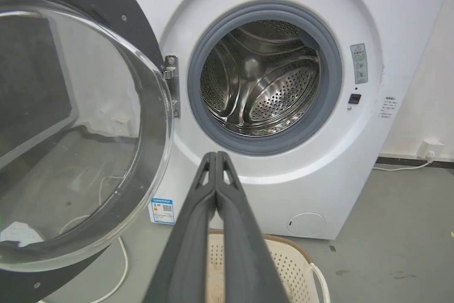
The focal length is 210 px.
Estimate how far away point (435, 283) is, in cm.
55.3
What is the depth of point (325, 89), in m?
0.448
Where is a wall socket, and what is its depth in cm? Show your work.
Pixel: (431, 145)
Endpoints: (425, 158), (436, 139)
Size in pixels = √((436 - 425)² + (158 - 139)²) = 22 px
Physical size ≈ 10.8 cm
Depth = focal length · physical size / size in pixels = 210 · 10.8 / 22 = 103.1 cm
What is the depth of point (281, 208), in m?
0.596
